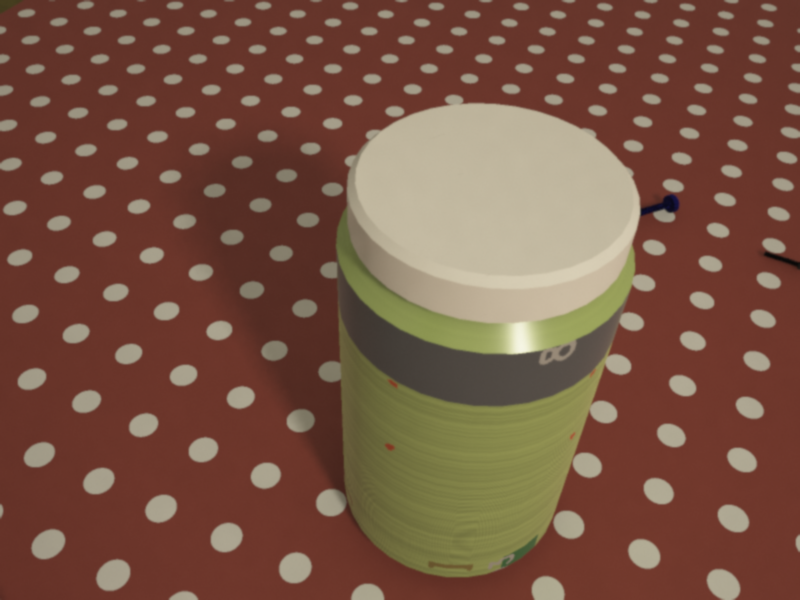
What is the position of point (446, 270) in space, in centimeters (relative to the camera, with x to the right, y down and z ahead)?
(1.0, -0.6, 17.3)

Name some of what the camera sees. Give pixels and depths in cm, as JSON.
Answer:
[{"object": "bolt", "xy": [665, 204], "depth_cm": 40.7}]

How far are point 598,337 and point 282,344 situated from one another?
0.179 m

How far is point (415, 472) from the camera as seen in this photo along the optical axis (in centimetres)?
22.5

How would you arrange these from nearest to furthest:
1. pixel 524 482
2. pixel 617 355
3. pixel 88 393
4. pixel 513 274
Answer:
pixel 513 274
pixel 524 482
pixel 88 393
pixel 617 355

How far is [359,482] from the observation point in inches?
10.09

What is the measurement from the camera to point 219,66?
500mm

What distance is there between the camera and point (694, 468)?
30.5cm

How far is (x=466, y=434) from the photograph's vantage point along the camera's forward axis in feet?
0.675

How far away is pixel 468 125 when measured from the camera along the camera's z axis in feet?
0.691

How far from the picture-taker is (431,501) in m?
0.233

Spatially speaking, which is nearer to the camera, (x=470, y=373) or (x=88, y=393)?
(x=470, y=373)

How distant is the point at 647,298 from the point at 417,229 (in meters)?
0.219

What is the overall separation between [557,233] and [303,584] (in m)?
0.158

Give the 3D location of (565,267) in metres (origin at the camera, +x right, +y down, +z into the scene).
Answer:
(0.036, -0.007, 0.174)

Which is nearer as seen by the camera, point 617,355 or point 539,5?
point 617,355

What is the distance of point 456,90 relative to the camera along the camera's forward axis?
489 millimetres

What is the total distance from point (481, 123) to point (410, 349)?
0.066 metres
